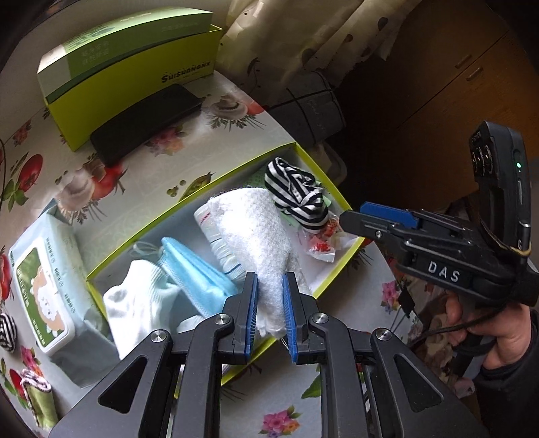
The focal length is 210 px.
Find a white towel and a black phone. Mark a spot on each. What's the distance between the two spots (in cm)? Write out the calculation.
White towel: pixel (246, 215), depth ≈ 12.5 cm
Black phone: pixel (137, 123), depth ≈ 21.3 cm
Gap across the image ≈ 20.8 cm
Depth gap = 21.3 - 12.5 = 8.8 cm
Distance = √(gap across the image² + depth gap²) = √(20.8² + 8.8²) = 22.6 cm
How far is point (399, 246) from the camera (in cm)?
10.7
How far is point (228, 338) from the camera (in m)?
0.07
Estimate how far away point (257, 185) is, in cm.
23.2
